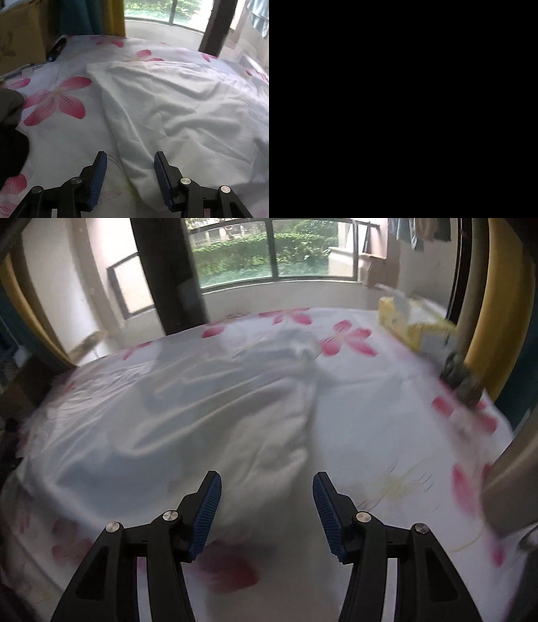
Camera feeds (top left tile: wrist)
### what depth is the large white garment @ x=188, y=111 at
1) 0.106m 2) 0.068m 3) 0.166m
3

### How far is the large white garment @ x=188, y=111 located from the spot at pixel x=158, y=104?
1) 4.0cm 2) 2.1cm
1

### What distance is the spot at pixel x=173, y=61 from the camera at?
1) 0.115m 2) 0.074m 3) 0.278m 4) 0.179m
3

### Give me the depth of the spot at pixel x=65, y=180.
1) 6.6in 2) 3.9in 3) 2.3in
2

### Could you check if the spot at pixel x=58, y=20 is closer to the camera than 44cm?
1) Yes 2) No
1

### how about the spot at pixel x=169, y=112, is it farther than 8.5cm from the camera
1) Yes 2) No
1

